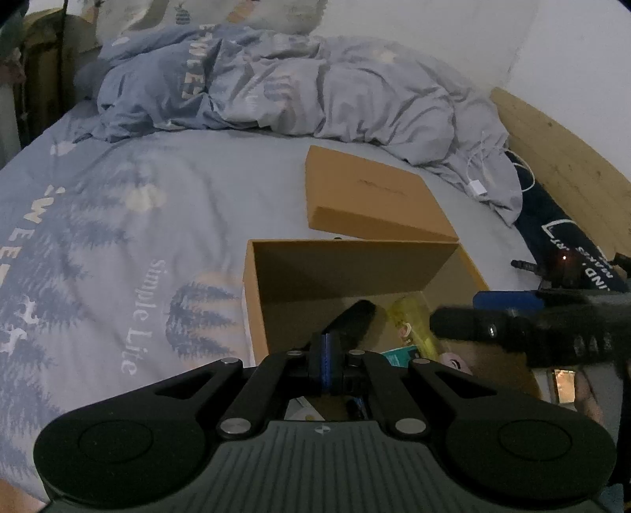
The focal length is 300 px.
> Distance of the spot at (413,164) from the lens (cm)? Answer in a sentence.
The camera sees the spot at (413,164) at a depth of 80.8 centimeters.
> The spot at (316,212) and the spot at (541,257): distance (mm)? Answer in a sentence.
A string stretched from the spot at (316,212) to the spot at (541,257) would measure 666 millimeters.
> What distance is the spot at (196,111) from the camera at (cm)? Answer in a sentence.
The distance from the camera to the spot at (196,111) is 62.8 centimeters.
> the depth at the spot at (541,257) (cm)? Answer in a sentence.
The spot at (541,257) lies at roughly 67.4 centimeters from the camera.
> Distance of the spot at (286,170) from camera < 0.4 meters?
No
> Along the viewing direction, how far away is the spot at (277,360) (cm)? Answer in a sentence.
From the viewpoint of this photo, the spot at (277,360) is 10.0 centimeters away.
